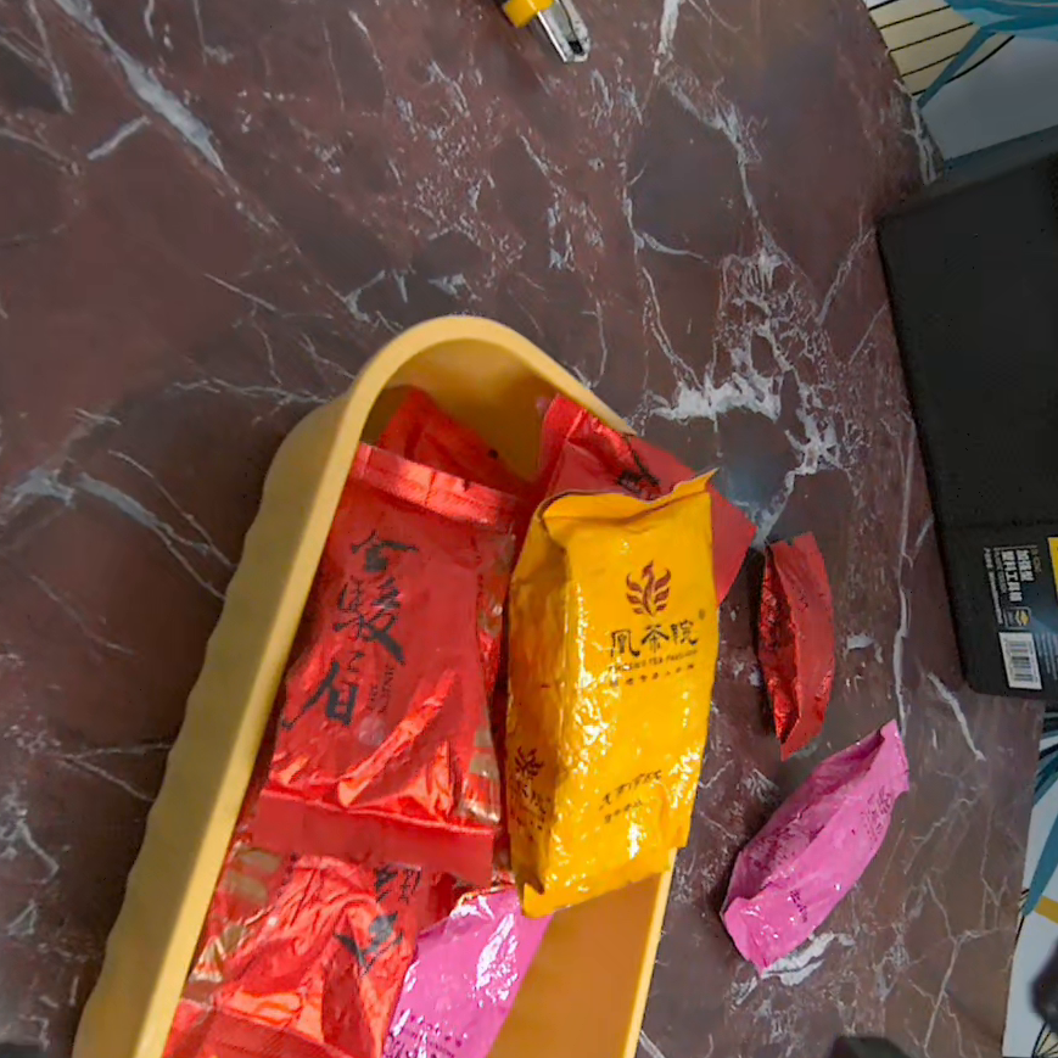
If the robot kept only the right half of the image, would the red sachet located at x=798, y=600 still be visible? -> yes
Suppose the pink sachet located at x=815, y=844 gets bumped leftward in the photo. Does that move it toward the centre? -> yes
